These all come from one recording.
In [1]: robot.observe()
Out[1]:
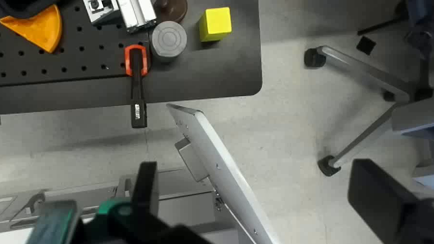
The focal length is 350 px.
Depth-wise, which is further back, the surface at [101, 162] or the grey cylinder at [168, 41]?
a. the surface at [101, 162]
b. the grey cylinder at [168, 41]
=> a.
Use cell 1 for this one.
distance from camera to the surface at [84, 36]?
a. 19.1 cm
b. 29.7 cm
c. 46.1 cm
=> c.
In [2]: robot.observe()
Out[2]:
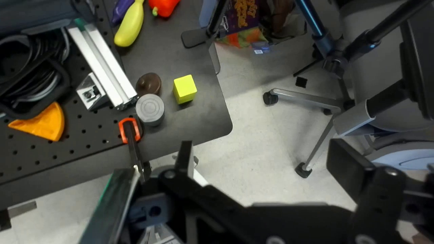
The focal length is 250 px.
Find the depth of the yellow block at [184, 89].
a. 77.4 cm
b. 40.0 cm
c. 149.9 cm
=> b.
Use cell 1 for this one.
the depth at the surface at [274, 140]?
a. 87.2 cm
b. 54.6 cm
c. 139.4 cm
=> c.
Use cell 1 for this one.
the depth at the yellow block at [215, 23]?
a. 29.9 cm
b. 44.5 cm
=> b.
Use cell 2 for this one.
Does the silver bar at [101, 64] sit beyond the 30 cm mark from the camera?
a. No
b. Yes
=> b.
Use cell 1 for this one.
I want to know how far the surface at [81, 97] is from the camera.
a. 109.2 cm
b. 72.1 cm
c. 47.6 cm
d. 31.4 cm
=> c.
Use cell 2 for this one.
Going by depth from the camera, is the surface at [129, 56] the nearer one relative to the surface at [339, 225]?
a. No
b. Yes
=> a.
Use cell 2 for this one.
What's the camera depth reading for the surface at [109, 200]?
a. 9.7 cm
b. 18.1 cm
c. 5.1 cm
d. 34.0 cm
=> a.
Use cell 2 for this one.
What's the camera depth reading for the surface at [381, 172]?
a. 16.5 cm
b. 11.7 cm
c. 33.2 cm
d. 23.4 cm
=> b.
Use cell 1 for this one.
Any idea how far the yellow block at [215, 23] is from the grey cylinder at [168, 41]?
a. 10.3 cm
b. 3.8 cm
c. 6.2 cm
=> c.
